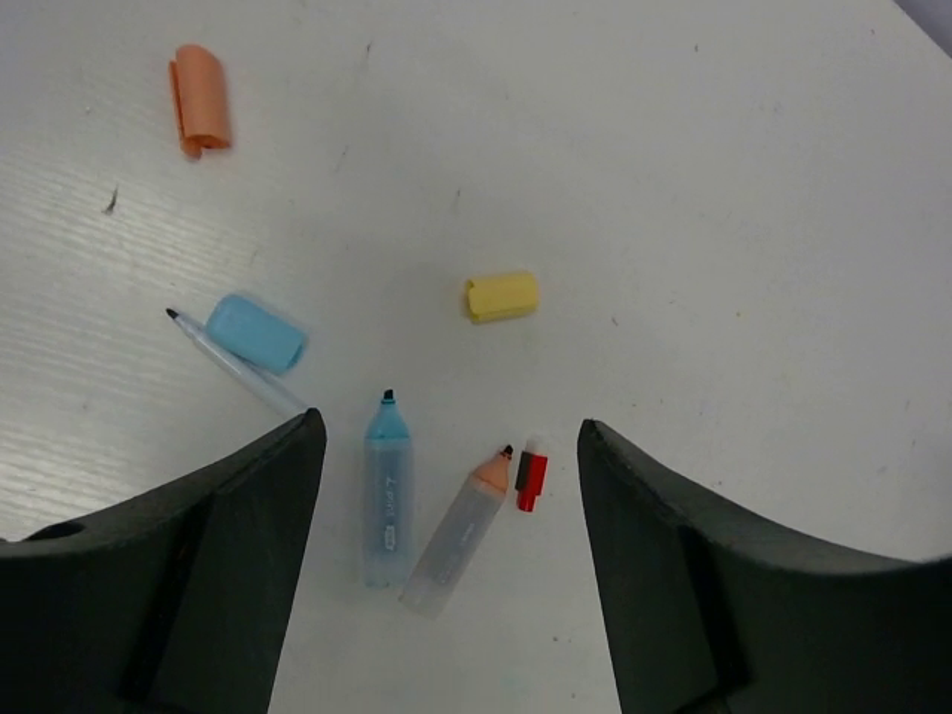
Suppose a caption reads 'the blue cap at (240, 326) appears on the right side of the yellow cap at (494, 296)'. Is the caption correct?
1: yes
2: no
Answer:
2: no
Turning the picture a quarter turn counterclockwise, is the yellow cap at (494, 296) then above or below the blue cap at (240, 326)?
1: above
2: below
Answer:
1: above
